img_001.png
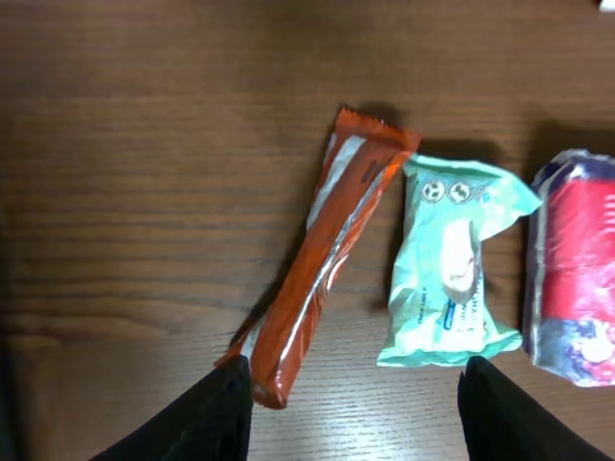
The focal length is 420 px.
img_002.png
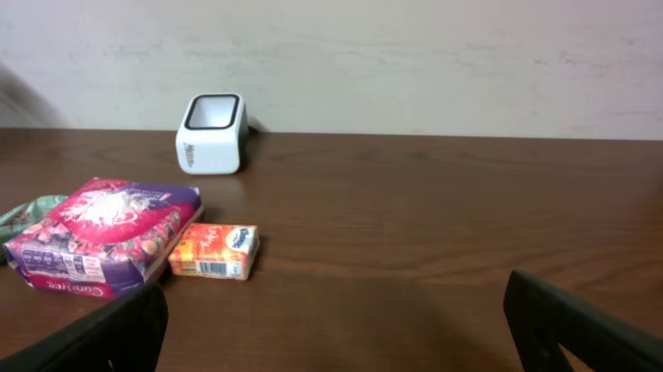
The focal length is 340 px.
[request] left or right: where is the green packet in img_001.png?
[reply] right
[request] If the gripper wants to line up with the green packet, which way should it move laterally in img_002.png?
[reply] left
